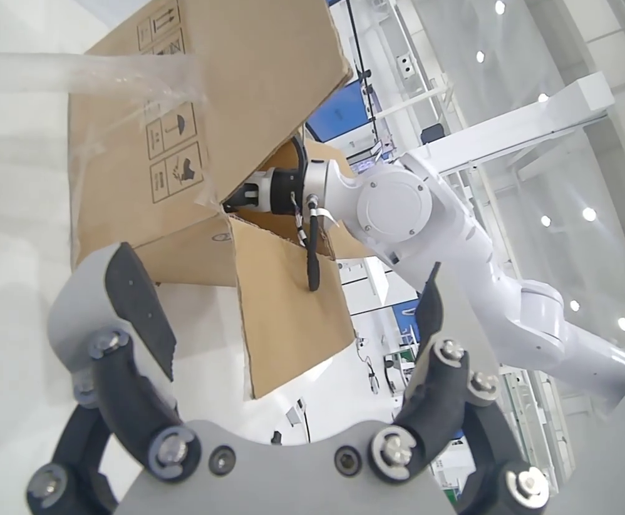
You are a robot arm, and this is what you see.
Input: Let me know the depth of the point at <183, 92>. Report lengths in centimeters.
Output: around 20.9 centimeters
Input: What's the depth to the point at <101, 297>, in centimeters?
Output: around 7.5 centimeters
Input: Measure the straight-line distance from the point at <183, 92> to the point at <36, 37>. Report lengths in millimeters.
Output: around 213 millimeters
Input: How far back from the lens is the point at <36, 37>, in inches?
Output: around 10.0 inches
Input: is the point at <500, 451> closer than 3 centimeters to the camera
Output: nope
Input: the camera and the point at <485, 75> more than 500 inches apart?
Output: nope
